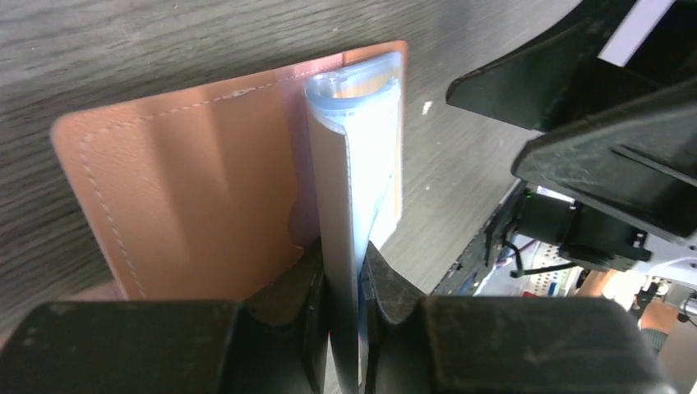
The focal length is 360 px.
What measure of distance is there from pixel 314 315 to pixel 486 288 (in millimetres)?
483

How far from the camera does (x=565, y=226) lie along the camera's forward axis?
1.474 feet

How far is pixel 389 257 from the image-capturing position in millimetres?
248

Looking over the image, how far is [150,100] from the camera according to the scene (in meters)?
0.096

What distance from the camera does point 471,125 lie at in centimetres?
29.3

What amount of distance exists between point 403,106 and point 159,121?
13.7 centimetres

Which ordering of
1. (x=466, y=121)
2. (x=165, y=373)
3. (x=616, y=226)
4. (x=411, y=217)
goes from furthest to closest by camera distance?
(x=616, y=226) > (x=466, y=121) > (x=411, y=217) > (x=165, y=373)

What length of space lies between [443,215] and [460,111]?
89 millimetres

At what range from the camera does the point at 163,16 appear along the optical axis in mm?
95

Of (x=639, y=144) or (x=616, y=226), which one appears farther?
(x=616, y=226)

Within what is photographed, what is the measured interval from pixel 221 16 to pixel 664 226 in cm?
18.8

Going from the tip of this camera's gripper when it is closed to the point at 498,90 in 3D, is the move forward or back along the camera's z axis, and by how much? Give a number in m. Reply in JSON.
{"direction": "forward", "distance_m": 0.052}

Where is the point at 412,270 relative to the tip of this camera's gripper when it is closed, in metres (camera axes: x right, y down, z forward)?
(0.055, 0.040, 0.138)

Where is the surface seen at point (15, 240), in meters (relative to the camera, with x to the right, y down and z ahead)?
(-0.081, 0.010, 0.085)

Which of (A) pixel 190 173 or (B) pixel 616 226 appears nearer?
(A) pixel 190 173

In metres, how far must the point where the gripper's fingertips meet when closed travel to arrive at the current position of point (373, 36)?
0.095

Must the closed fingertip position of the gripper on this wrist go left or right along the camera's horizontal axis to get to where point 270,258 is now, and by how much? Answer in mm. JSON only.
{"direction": "left", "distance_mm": 28}

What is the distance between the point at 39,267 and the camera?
9.0cm

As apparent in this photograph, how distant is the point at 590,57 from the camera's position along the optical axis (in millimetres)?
196

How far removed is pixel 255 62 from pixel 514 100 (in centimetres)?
15.5

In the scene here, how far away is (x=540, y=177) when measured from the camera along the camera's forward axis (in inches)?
5.47

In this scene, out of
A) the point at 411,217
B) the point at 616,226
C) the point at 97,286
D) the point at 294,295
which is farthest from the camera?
the point at 616,226

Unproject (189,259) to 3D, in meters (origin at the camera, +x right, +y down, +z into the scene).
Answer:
(-0.052, 0.020, 0.116)

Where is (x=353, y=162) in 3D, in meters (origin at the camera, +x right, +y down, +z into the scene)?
(0.001, -0.008, 0.085)

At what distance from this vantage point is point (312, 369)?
3.08 inches

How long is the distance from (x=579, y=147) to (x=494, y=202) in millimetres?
304

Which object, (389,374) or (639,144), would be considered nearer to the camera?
(389,374)
